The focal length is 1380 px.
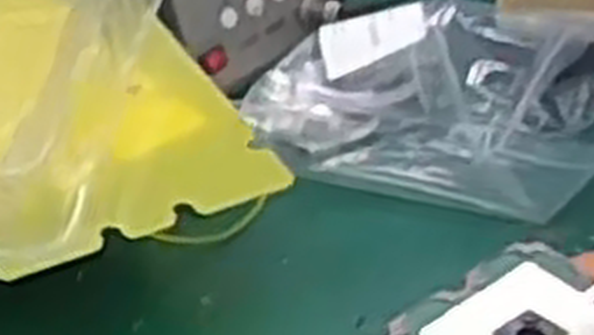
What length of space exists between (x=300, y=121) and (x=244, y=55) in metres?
0.071

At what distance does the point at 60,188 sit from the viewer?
56.7cm

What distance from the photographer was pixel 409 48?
0.749m

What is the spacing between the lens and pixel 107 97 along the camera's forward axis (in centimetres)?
58.1

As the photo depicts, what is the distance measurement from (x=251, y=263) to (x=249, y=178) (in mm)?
96

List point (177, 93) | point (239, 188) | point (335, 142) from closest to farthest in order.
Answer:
1. point (239, 188)
2. point (177, 93)
3. point (335, 142)

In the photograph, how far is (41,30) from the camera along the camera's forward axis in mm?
662

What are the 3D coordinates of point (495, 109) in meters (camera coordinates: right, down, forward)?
(0.100, -0.029, 0.723)

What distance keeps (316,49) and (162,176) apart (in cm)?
20.7

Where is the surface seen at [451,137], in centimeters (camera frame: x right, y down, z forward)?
(7.9, -1.5, 72.8)

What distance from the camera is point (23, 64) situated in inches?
25.21

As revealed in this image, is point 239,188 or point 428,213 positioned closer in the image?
point 239,188

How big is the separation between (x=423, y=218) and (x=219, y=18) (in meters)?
0.173

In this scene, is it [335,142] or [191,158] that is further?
[335,142]

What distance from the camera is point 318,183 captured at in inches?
28.80

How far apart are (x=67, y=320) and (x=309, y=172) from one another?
0.526 ft

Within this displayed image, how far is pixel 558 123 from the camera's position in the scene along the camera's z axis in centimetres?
77.0

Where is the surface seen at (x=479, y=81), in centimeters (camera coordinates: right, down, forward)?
(9.2, -4.3, 72.0)

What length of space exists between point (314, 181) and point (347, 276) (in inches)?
2.63

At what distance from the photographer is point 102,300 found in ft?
2.167

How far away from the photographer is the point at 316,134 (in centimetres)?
75.6

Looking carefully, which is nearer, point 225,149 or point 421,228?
point 225,149

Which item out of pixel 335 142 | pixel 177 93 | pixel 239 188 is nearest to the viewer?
pixel 239 188
